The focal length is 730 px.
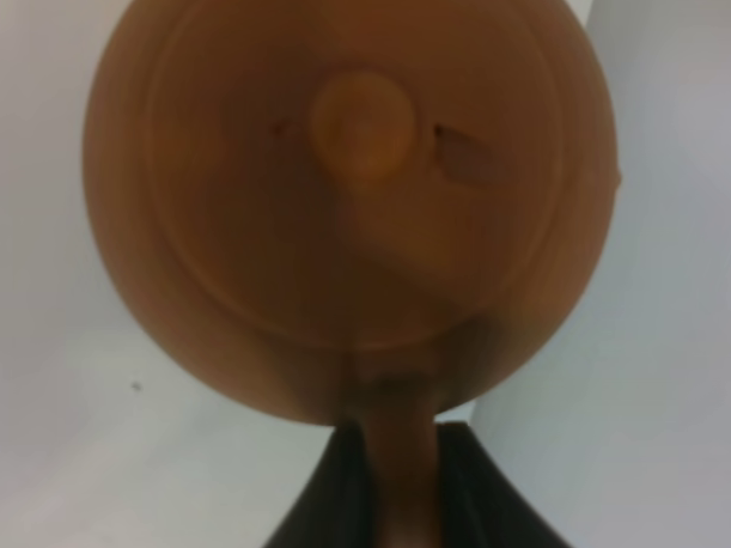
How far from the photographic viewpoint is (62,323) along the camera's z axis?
0.196 metres

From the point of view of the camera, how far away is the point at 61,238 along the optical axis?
0.607ft

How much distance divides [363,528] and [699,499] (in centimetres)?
27.9

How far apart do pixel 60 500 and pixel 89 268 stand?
7.9 centimetres

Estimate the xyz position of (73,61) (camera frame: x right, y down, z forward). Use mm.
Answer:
(-66, -48, 169)

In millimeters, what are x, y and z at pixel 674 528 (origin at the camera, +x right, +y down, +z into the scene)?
(139, 114, 329)

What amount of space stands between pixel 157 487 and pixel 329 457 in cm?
17.0

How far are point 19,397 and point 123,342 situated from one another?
30mm

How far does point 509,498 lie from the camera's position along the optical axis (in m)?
0.090

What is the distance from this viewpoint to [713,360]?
315 millimetres

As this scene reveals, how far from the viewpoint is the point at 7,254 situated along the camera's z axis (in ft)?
0.580

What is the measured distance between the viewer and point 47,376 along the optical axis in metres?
0.200

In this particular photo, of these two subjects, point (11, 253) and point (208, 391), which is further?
point (208, 391)

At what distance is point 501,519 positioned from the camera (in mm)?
85

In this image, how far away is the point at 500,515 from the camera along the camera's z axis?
8.6 cm

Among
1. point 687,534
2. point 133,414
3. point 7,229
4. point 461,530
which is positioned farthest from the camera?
point 687,534

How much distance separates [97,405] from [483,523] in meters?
0.162

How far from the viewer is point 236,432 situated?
269 mm

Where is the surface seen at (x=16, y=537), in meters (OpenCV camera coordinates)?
(-0.103, 0.078, 0.219)

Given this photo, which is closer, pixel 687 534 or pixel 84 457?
pixel 84 457

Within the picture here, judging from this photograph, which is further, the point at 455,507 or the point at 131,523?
the point at 131,523

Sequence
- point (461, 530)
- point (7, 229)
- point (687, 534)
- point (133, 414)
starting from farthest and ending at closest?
point (687, 534) → point (133, 414) → point (7, 229) → point (461, 530)
